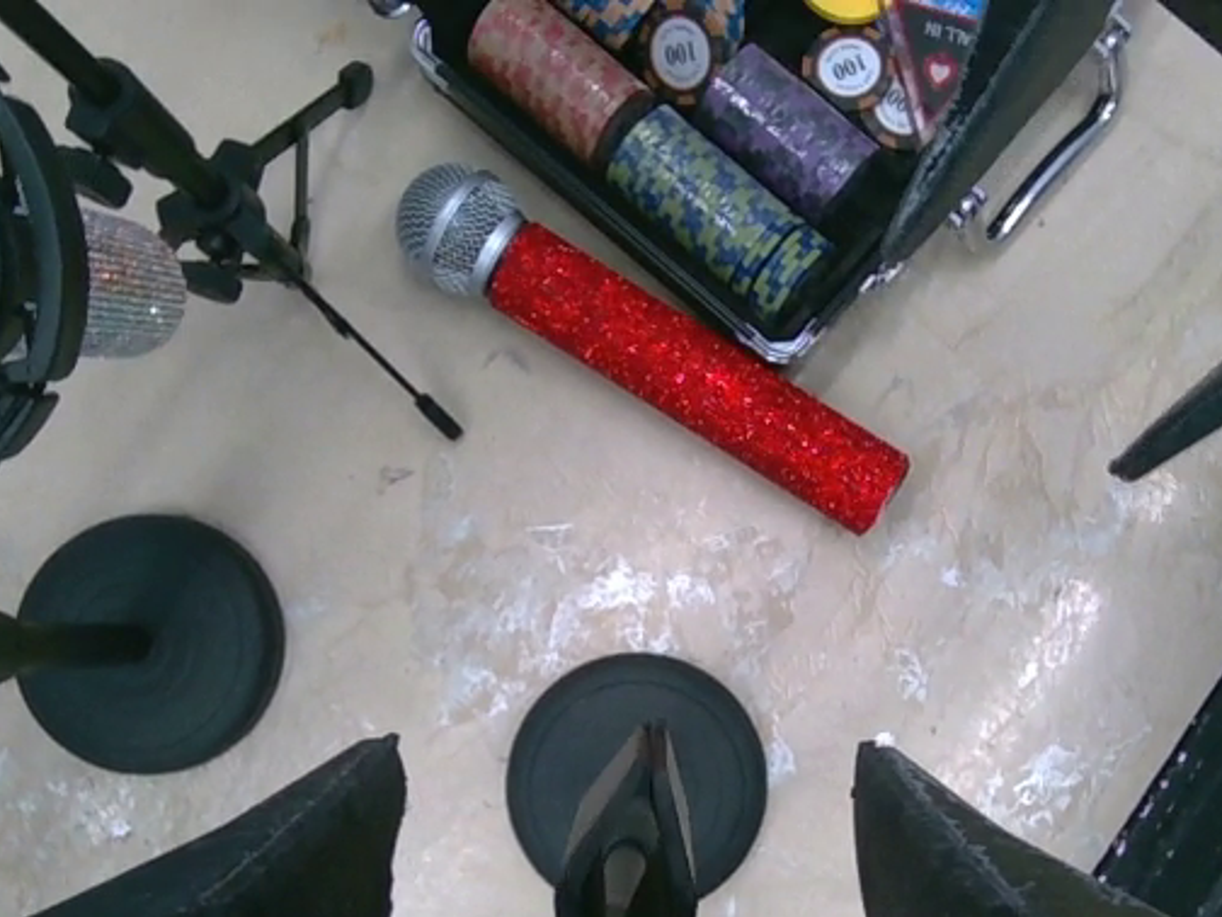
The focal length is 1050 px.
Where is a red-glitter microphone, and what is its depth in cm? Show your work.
Pixel: (483, 253)
Edge pixels: (405, 191), (879, 511)
Size in pixels = sqrt((879 - 405)^2 + (511 - 191)^2) = 572 px
Physical size: about 22.6 cm
Distance from the camera = focal length * physical size / size in pixels = 1050 * 22.6 / 572 = 41.5 cm
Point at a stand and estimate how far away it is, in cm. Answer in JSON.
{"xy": [134, 648], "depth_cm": 41.7}
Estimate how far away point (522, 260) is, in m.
0.412
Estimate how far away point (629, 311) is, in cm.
41.5
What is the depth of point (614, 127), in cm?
41.4
